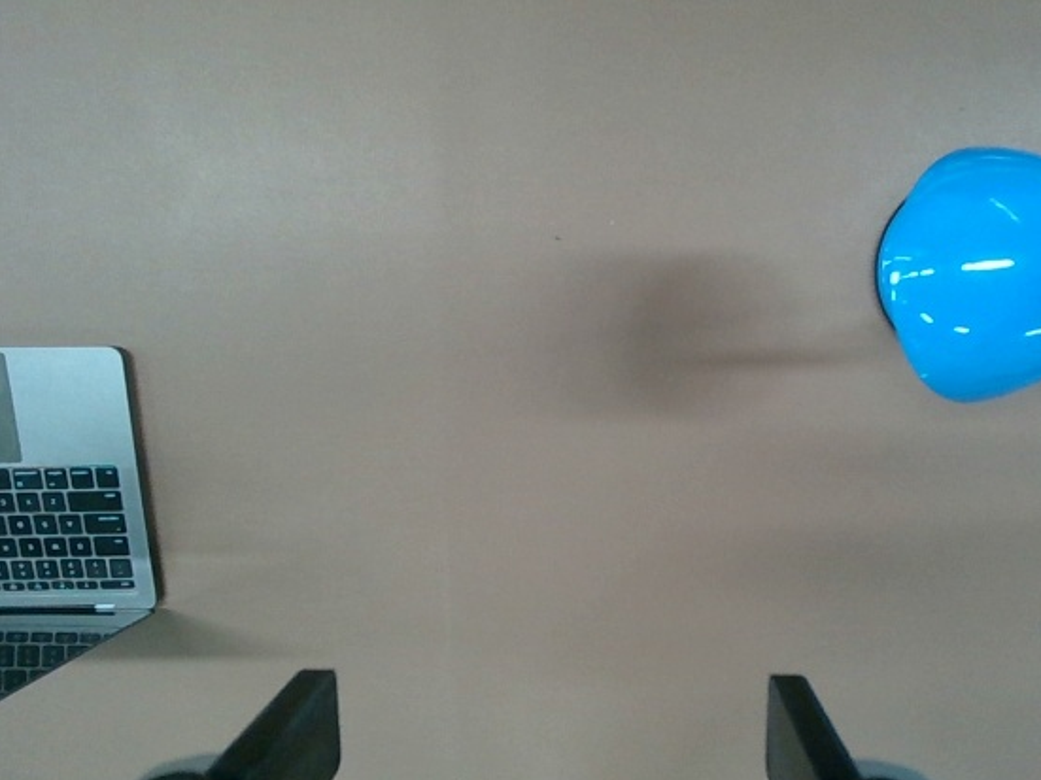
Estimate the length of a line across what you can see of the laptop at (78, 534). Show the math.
Physical span ≈ 22.3 cm
Opposite edges: (78, 348), (78, 654)
Span in the image = 654 − 348 = 306 px
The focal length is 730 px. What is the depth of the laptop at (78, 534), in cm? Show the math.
Distance = focal length × physical span ÷ span in the image = 730 × 22.3 ÷ 306 = 53.2 cm
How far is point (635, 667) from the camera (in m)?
0.609
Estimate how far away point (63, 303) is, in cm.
54.0
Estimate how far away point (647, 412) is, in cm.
56.7
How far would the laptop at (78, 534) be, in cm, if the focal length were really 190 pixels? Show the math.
Distance = focal length × physical span ÷ span in the image = 190 × 22.3 ÷ 306 = 13.8 cm
